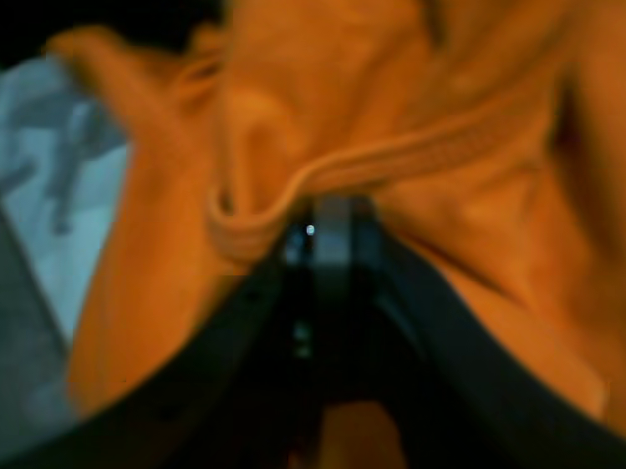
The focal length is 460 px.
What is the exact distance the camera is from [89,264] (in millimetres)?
233

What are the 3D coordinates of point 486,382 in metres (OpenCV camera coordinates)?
(0.024, 0.020, 0.061)

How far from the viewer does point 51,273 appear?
0.827 feet

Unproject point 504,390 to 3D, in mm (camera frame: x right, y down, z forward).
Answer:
(26, 21, 60)

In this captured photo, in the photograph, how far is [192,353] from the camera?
0.234 feet

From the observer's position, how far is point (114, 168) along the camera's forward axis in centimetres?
22.8

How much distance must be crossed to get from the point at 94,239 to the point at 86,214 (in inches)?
0.58

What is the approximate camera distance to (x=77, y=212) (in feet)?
0.798

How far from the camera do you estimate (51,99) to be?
0.267m

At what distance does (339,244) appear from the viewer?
9.4cm

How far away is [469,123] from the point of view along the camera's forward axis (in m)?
0.109

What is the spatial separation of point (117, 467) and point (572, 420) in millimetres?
54

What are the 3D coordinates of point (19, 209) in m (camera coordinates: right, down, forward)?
(-0.168, -0.014, 0.275)

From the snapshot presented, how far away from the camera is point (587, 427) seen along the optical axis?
0.053 meters
